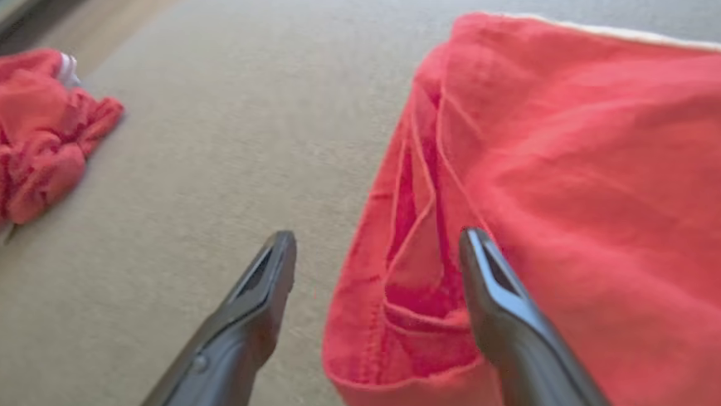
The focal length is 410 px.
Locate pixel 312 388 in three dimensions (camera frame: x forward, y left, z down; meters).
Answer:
(0.162, 0.019, 0.074)

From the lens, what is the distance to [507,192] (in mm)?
115

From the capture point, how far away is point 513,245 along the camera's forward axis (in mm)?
106

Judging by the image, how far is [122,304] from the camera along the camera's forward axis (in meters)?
0.225

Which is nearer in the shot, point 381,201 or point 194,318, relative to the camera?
point 381,201

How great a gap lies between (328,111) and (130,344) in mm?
165

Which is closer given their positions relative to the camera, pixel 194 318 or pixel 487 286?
pixel 487 286

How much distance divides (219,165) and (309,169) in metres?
0.067

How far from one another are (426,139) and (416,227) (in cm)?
3.1

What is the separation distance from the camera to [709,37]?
0.190 m

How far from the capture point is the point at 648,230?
103 mm

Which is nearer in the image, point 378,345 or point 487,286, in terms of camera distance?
point 487,286

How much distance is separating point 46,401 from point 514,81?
276mm

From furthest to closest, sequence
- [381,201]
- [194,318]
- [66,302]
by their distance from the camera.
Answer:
1. [66,302]
2. [194,318]
3. [381,201]

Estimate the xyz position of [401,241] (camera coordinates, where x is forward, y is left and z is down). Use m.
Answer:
(0.120, -0.012, 0.011)

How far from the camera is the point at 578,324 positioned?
0.095 meters

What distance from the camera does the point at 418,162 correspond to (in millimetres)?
126

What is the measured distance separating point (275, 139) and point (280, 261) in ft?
0.540

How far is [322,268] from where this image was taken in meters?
0.187

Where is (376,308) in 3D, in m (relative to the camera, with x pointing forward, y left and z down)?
(0.116, -0.004, 0.030)

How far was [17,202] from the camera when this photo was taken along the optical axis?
0.924ft

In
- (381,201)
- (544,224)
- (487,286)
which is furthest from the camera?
(381,201)

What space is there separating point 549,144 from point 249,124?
201mm
